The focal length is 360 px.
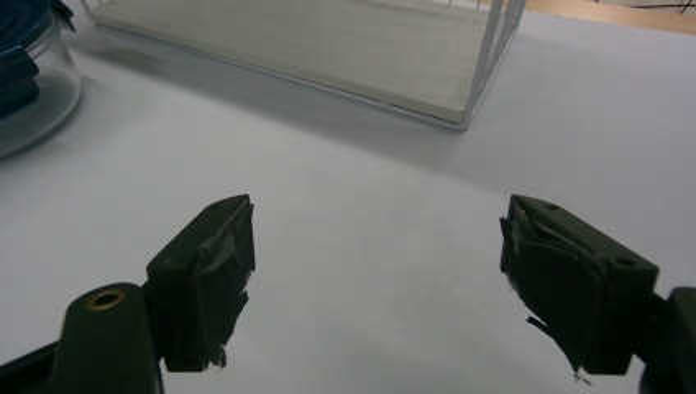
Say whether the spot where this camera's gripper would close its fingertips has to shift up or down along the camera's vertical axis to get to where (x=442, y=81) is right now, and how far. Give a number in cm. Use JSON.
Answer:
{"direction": "up", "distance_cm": 9.1}

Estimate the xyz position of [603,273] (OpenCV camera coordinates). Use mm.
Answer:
(48, 14, 66)

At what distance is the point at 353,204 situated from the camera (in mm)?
204

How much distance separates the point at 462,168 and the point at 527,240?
13.5cm

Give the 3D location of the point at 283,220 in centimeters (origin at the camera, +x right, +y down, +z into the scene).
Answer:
(-3.5, 1.3, 20.0)

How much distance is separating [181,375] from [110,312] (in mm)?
104

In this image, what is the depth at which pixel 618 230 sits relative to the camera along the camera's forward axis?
18.4 centimetres

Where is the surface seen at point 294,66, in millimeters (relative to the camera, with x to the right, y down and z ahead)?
(-40, -101, 274)

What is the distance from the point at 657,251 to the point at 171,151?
11.28 inches

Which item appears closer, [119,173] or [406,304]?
[406,304]

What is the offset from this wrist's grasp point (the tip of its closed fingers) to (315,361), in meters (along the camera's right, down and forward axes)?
(-0.022, 0.062, 0.039)

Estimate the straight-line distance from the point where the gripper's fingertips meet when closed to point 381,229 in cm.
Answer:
8.1

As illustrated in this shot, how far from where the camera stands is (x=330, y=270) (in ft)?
0.587

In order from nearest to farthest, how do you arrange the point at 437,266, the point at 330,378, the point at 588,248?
the point at 588,248, the point at 330,378, the point at 437,266

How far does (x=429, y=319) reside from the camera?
6.32 inches

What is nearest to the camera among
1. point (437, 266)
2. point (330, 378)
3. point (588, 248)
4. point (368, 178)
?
point (588, 248)

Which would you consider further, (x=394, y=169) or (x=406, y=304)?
(x=394, y=169)

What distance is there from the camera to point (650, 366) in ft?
0.212

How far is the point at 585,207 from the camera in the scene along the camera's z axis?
19.5 centimetres

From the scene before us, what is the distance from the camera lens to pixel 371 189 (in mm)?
210

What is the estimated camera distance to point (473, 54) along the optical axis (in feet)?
0.890

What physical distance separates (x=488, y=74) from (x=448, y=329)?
0.184 meters

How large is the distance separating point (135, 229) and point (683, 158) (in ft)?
1.070

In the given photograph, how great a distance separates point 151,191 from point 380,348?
16.5cm

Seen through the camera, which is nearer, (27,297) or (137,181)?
(27,297)

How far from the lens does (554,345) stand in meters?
0.151

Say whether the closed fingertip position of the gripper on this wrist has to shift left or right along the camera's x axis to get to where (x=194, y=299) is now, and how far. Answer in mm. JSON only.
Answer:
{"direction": "left", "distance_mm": 38}
